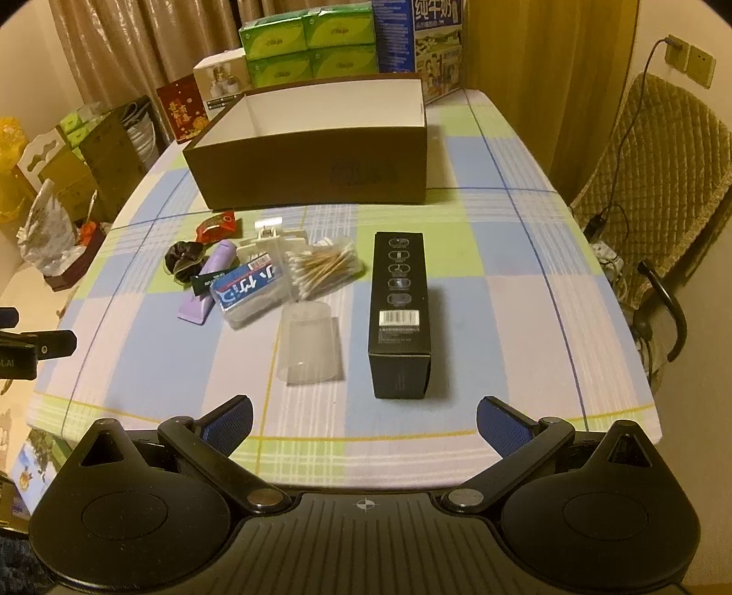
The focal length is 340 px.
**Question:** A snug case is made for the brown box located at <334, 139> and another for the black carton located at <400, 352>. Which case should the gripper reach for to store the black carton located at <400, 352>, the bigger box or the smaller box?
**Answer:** The smaller box.

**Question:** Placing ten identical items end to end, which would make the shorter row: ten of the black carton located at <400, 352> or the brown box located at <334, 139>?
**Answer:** The black carton.

